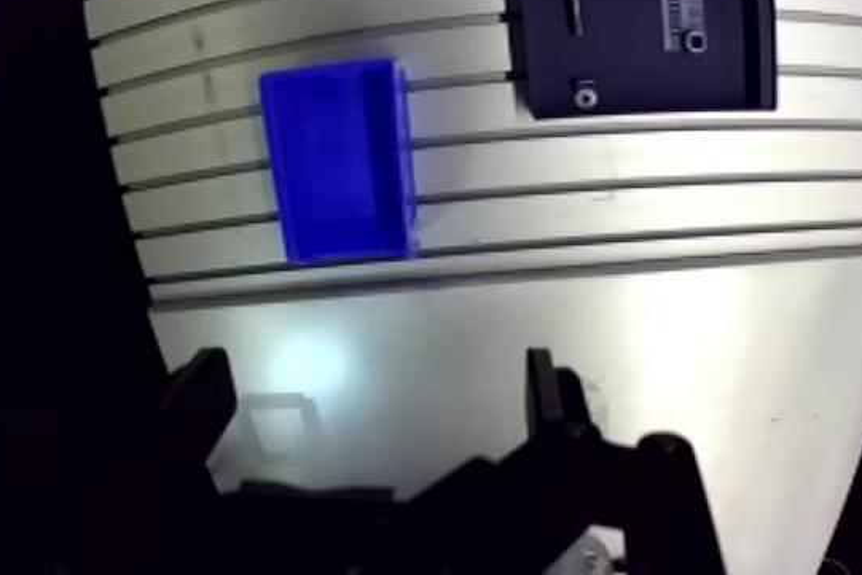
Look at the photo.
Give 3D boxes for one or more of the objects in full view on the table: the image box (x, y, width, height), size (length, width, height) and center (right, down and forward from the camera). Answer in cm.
- blue plastic bin: [260, 59, 156, 204], [15.9, 10.9, 7.5], [-6.6, -9.9, 48.2] cm

